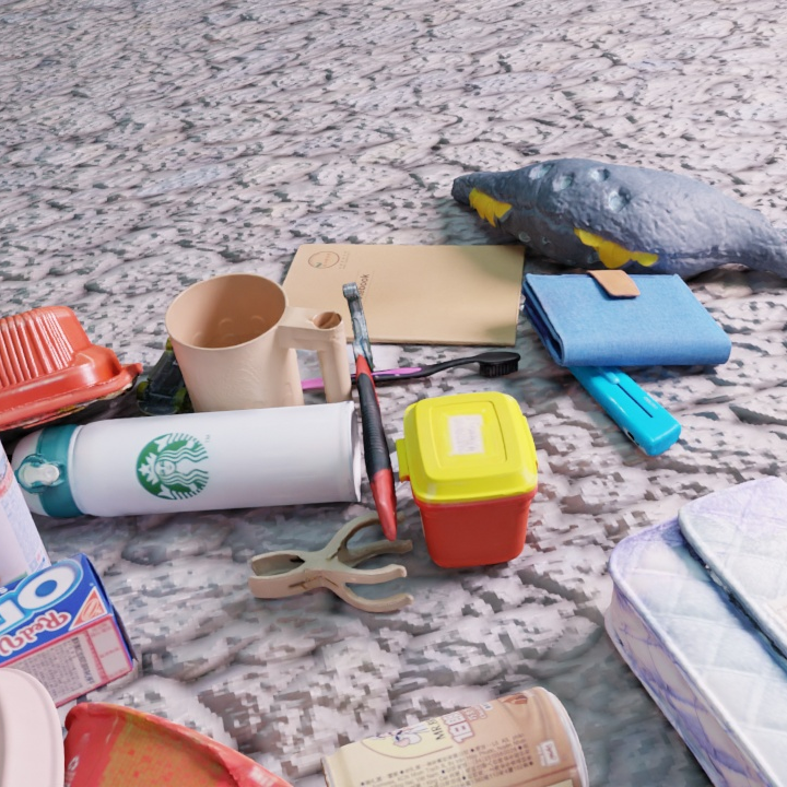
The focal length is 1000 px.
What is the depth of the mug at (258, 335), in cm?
70.0
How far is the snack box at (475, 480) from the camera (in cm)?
61.3
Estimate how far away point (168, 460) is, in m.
0.624
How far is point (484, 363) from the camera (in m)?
0.755
